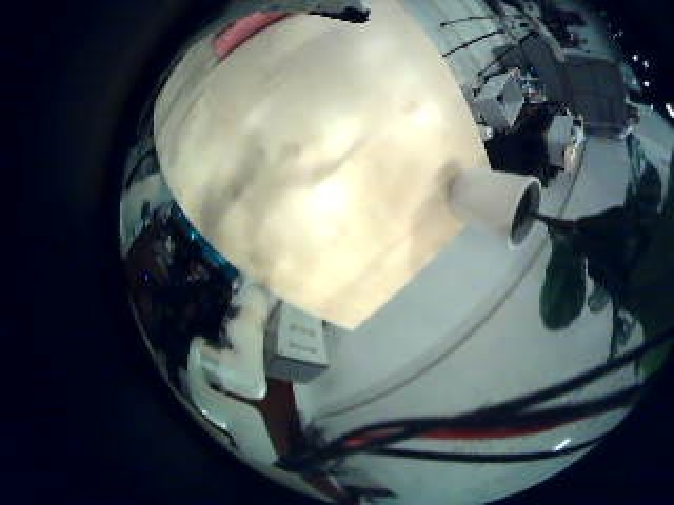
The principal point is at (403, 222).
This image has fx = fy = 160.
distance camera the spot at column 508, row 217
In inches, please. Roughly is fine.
12 inches

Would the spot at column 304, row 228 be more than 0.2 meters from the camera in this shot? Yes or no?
Yes

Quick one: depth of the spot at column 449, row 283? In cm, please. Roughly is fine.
89 centimeters

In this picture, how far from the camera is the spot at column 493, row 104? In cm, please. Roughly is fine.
84 centimeters

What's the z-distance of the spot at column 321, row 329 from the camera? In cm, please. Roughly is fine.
108 centimeters

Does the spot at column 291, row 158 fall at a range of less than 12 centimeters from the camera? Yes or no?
No

